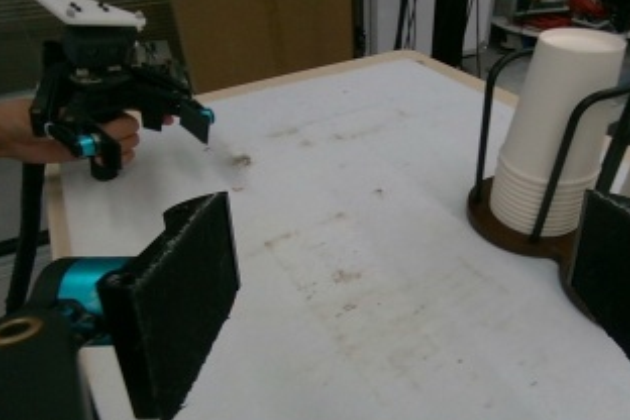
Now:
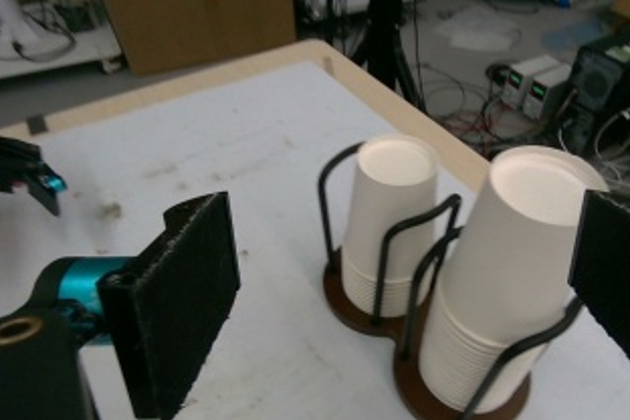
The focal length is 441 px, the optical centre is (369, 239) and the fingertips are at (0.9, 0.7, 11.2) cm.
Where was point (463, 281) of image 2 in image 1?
out of view
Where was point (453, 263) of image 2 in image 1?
out of view
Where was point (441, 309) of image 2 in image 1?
out of view
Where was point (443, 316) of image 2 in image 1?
out of view
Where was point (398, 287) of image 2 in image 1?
[572, 191]
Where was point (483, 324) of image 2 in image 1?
out of view
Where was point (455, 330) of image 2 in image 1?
out of view
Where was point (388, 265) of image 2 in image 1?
[567, 159]
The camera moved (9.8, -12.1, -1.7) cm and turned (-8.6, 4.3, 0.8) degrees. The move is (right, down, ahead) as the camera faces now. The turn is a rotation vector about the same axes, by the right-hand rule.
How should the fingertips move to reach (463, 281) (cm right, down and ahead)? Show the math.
Same point in image 1: out of view, so can't triangulate
Depth ≈ 23.4 cm
Right of the camera = (x - centre x) · depth / focal length = (463 - 369) · 23.4 / 441 = 5.0 cm
Down from the camera = (y - centre y) · depth / focal length = (281 - 239) · 23.4 / 441 = 2.2 cm
From the fingertips = (right, down, depth) - fingertips = (5.0, 2.2, 23.4) - (0.9, 0.7, 11.2) = (4.1, 1.5, 12.2) cm
Between the fingers? no
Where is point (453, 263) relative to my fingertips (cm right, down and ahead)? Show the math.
Same point in image 1: out of view, so can't triangulate
Depth ≈ 24.5 cm
Right of the camera = (x - centre x) · depth / focal length = (453 - 369) · 24.5 / 441 = 4.7 cm
Down from the camera = (y - centre y) · depth / focal length = (263 - 239) · 24.5 / 441 = 1.3 cm
From the fingertips = (right, down, depth) - fingertips = (4.7, 1.3, 24.5) - (0.9, 0.7, 11.2) = (3.8, 0.6, 13.3) cm
Between the fingers? no
